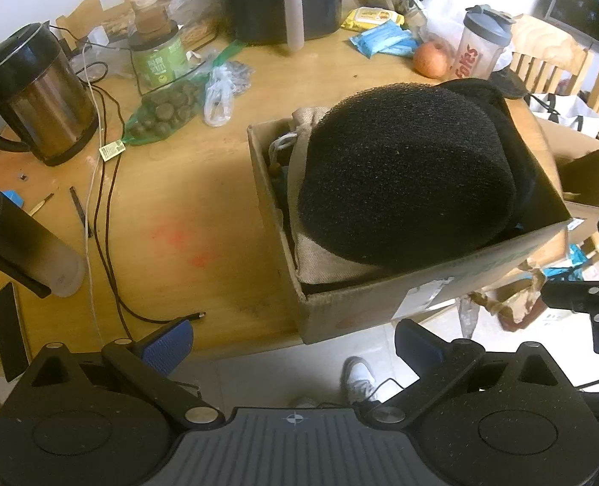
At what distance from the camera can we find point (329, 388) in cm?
94.2

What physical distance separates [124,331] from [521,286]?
48.5cm

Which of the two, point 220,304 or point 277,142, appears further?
point 220,304

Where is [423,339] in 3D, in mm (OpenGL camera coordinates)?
(43, -33, -100)

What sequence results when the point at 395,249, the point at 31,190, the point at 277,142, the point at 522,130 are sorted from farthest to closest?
the point at 522,130, the point at 31,190, the point at 277,142, the point at 395,249

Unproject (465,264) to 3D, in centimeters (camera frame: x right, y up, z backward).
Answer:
(11.5, -1.5, -19.8)

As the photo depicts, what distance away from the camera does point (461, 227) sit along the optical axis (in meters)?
0.161

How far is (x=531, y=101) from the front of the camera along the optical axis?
65.1 centimetres

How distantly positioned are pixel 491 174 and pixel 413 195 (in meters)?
0.039

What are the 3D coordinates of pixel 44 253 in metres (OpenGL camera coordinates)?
(-0.298, -0.011, -0.282)

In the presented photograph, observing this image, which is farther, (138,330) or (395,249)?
(138,330)

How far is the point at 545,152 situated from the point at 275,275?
551 mm

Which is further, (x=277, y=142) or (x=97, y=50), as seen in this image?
(x=97, y=50)

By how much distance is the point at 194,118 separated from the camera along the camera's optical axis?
0.467 metres

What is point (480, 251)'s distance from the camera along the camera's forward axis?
19.2 cm

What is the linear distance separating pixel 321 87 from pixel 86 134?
0.428 meters

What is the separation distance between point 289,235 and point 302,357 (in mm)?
861

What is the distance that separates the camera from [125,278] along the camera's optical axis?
357mm

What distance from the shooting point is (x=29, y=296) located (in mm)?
343

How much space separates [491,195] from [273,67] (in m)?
0.514

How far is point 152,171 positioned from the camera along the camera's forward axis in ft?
1.392

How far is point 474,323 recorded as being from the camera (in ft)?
1.124

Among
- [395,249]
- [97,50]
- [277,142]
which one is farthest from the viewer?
[97,50]
